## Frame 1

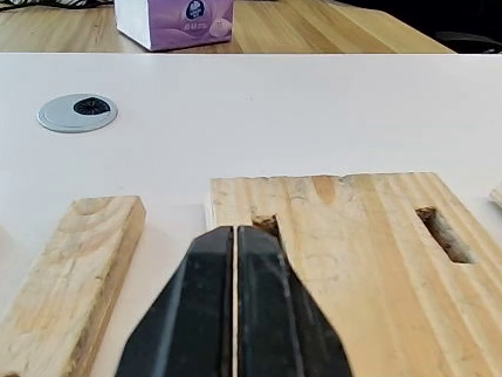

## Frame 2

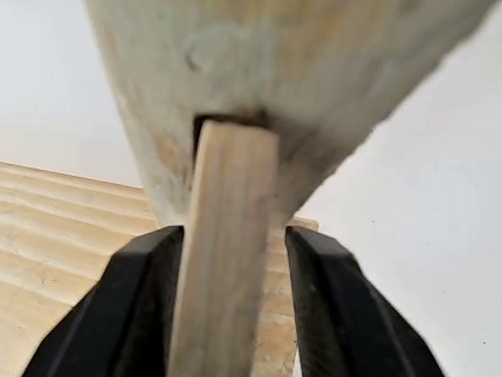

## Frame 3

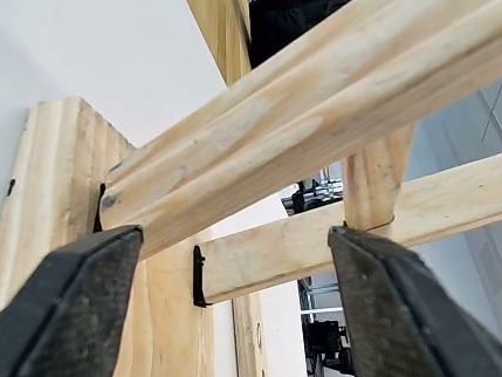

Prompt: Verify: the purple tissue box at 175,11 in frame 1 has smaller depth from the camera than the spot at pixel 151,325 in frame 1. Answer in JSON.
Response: {"answer": false}

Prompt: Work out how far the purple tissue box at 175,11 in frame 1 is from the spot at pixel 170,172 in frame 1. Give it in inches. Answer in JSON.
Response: {"answer_in": 11.0}

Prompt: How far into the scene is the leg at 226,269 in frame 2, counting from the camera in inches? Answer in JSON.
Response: {"answer_in": 2.5}

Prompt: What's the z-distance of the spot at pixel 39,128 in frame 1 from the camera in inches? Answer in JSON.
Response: {"answer_in": 10.3}

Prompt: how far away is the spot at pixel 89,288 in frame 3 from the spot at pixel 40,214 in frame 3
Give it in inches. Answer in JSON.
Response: {"answer_in": 2.9}

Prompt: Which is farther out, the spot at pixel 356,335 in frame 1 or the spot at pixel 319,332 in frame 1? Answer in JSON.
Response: {"answer": "spot at pixel 356,335 in frame 1"}

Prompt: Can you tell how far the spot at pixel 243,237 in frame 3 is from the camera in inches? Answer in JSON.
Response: {"answer_in": 9.0}

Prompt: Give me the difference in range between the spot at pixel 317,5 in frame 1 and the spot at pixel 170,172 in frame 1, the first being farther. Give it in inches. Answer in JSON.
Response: {"answer_in": 17.9}

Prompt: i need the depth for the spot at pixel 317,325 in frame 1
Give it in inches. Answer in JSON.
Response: {"answer_in": 2.5}

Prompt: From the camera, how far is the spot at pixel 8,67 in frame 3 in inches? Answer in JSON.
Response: {"answer_in": 6.0}

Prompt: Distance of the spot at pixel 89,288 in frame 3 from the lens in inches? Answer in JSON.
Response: {"answer_in": 2.6}

